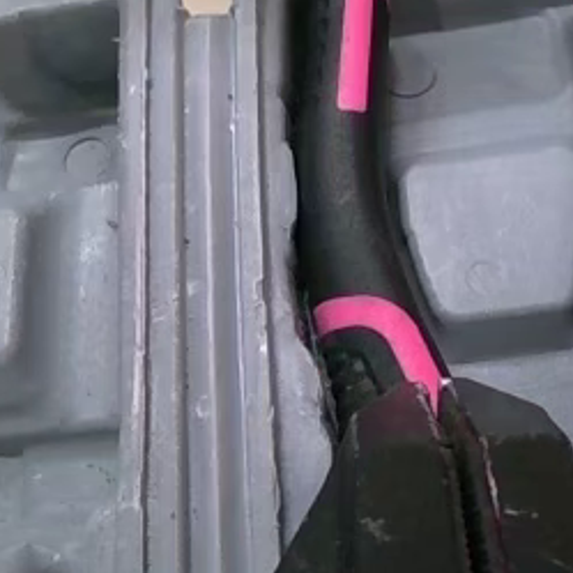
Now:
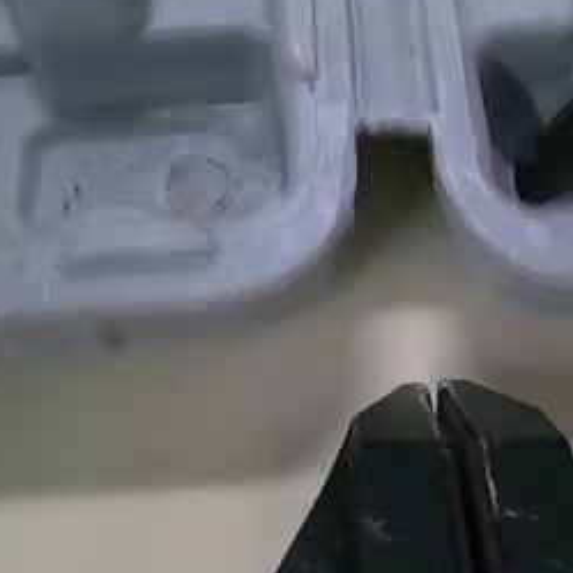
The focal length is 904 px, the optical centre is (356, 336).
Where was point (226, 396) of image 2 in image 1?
out of view
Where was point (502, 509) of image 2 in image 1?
on the gripper
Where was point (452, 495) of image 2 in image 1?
on the gripper
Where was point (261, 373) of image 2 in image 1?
out of view
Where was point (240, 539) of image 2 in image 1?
out of view
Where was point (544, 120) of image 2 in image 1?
out of view
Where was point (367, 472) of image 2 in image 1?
on the gripper
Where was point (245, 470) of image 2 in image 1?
out of view
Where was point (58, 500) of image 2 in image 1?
out of view
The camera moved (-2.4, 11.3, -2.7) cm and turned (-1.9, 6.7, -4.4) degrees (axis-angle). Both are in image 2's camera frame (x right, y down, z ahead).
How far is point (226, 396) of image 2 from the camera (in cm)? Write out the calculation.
Match in image 1: out of view, so can't triangulate
Estimated depth ≈ 10.5 cm
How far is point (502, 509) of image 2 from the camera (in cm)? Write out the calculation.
Match in image 1: it moves with the camera, so can't triangulate
Estimated depth ≈ 7.1 cm
